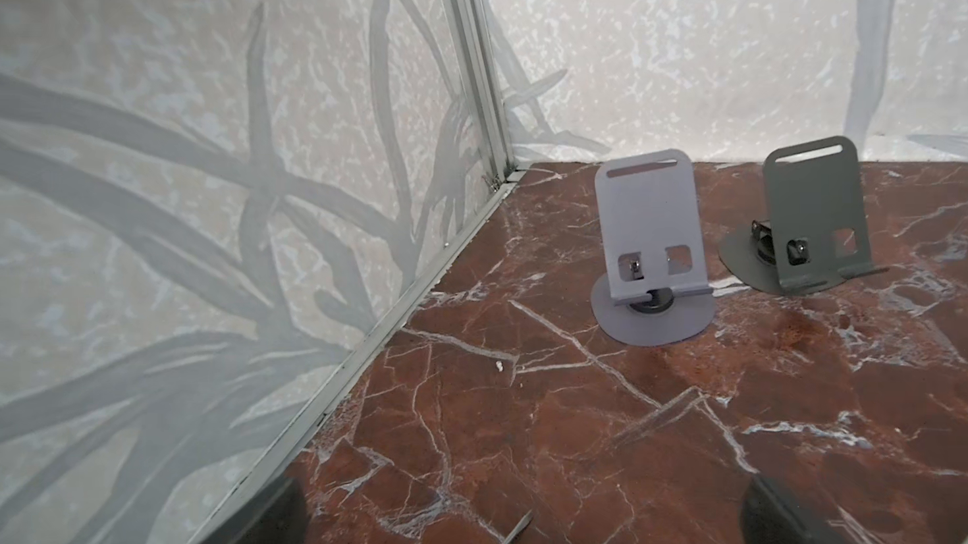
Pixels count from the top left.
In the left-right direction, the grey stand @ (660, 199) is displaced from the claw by 8.2 centimeters to the right.
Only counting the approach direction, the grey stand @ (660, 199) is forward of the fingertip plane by 18.7 centimeters.
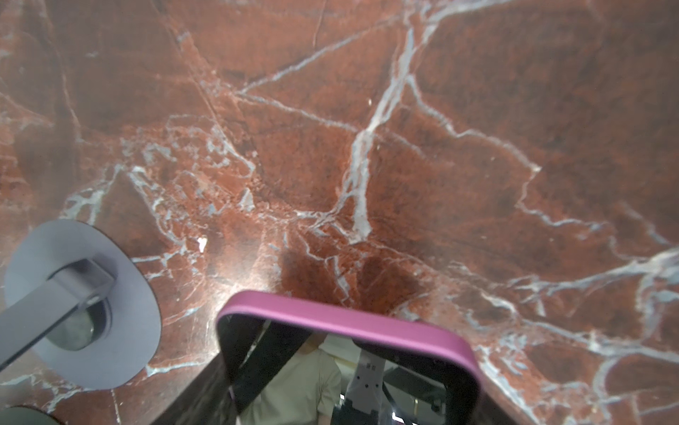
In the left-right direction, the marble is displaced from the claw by 3.1 centimeters to the right.
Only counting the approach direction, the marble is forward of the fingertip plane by 2.9 centimeters.
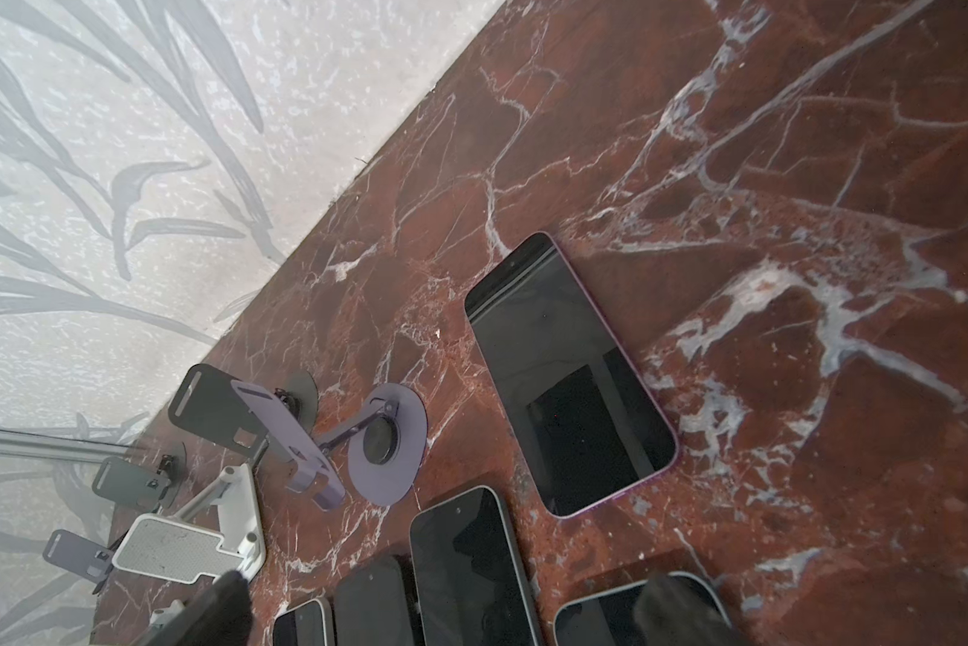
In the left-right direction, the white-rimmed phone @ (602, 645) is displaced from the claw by 6.8 centimeters to the right.
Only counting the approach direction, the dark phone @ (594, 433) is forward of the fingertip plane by 10.3 centimeters.
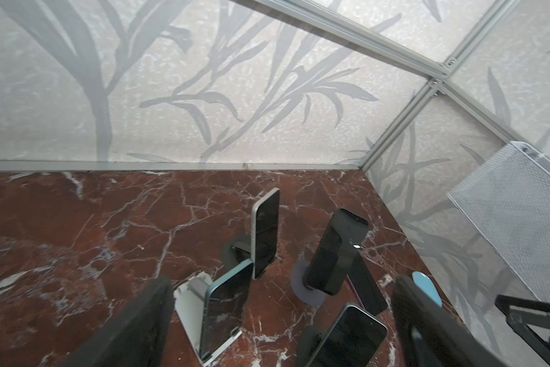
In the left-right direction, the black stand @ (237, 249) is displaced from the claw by 8.8 centimeters to the left.
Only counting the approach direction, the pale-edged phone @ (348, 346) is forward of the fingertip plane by 13.5 centimeters.
